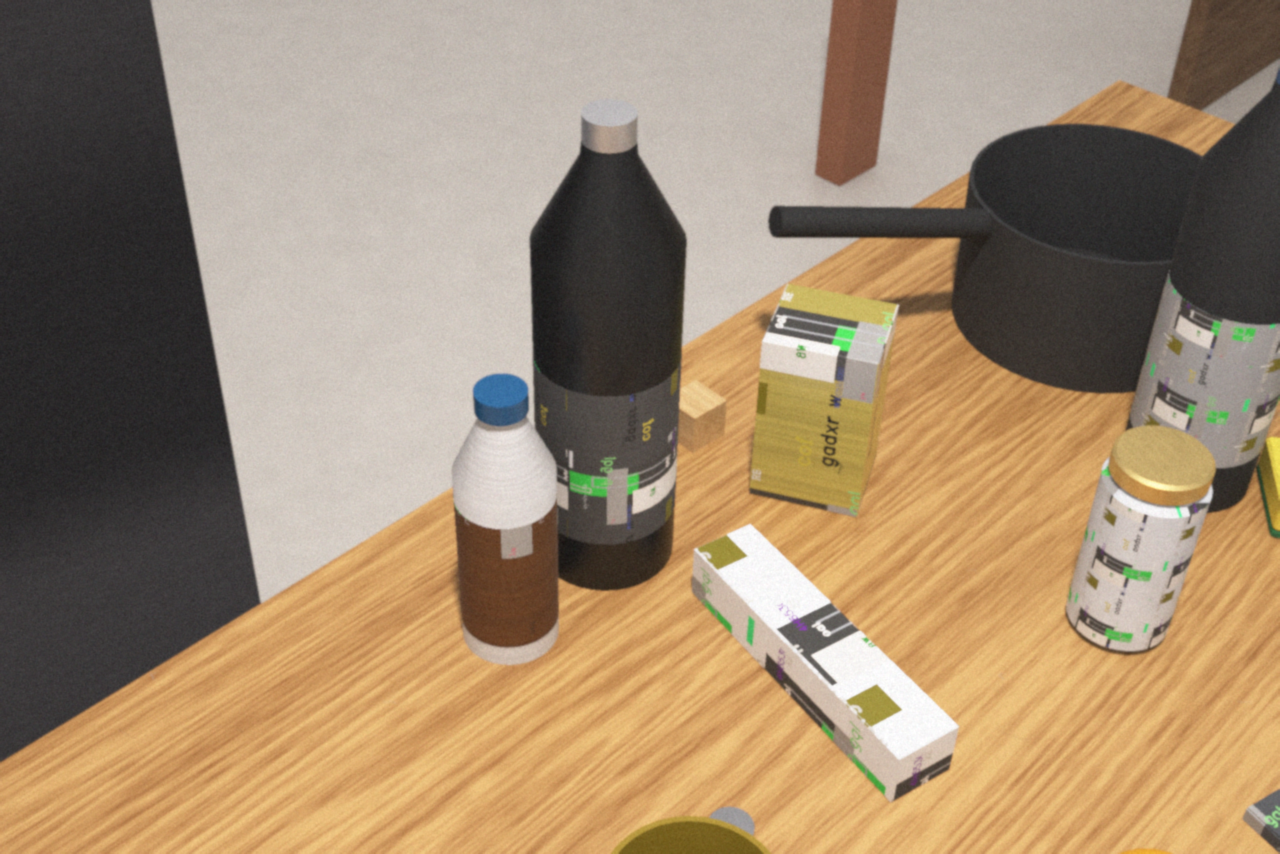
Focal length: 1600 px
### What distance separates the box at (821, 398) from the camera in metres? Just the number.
1.01

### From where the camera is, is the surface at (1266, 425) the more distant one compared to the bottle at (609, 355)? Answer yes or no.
Yes

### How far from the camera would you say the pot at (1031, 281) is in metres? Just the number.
1.14

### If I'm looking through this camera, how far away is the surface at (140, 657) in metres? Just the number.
1.85

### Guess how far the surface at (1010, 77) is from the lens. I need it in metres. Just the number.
3.24

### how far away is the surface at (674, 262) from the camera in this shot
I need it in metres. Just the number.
0.88

